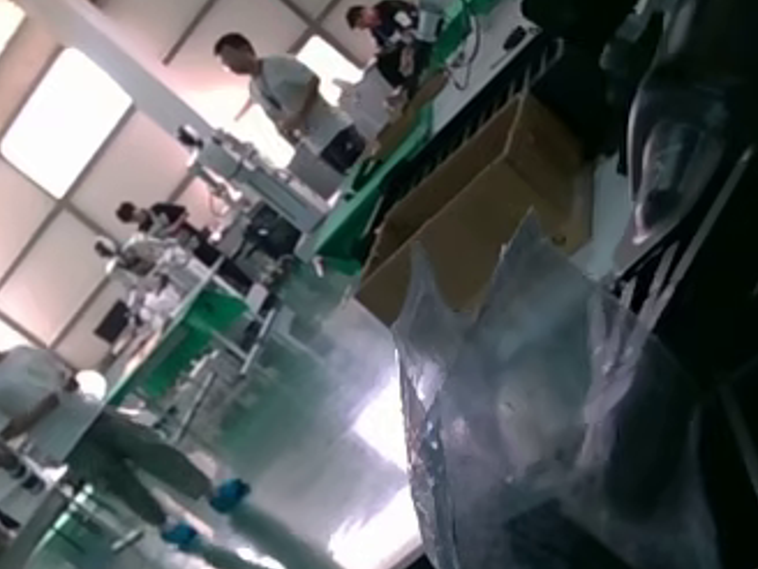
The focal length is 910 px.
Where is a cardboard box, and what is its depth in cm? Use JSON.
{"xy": [523, 165], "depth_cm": 116.4}
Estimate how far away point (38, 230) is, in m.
7.636
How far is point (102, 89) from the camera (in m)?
7.539
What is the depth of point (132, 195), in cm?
766.8
